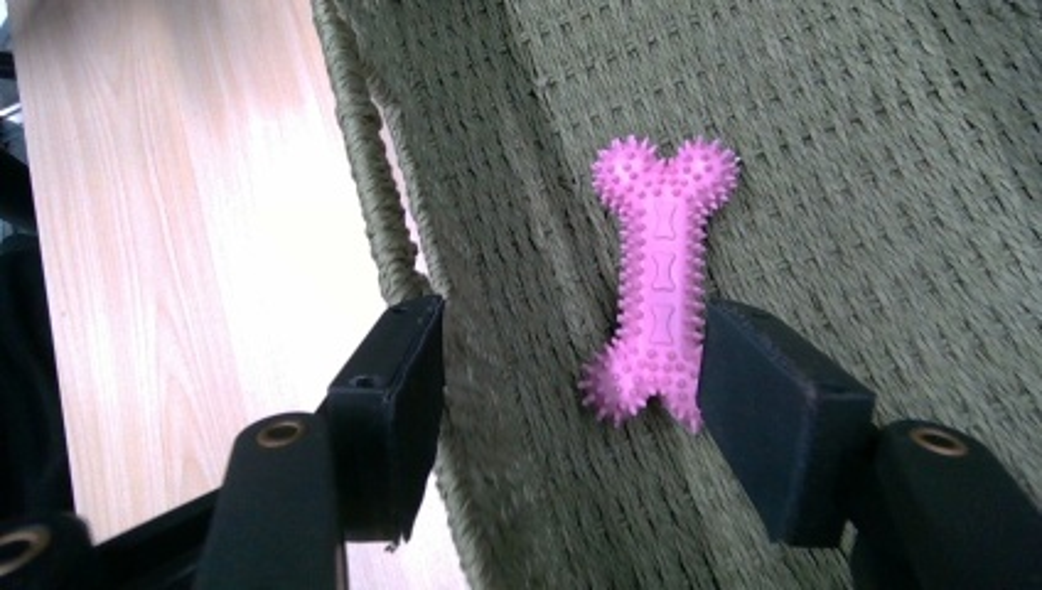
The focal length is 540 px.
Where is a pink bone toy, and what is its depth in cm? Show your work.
Location: (664, 195)
Edge pixels: (643, 406), (666, 162)
Size in pixels = √((666 - 643)² + (406 - 162)²) = 245 px
Real size ≈ 9.7 cm
Distance = focal length · real size / size in pixels = 540 · 9.7 / 245 = 21.4 cm
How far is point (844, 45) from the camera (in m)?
0.236
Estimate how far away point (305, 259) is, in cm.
27.7
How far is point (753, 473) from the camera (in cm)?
8.3
